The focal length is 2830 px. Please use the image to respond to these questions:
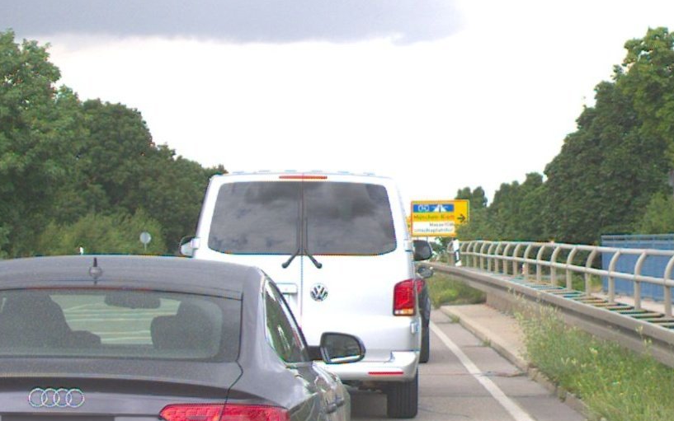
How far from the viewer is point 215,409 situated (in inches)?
373

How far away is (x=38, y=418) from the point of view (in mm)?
9566

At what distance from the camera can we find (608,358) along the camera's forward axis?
2559cm

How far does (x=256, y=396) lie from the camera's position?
31.4 feet

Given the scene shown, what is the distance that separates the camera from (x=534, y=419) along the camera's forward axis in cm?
2219

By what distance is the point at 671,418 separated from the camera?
1848 cm

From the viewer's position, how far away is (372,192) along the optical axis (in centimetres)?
2175
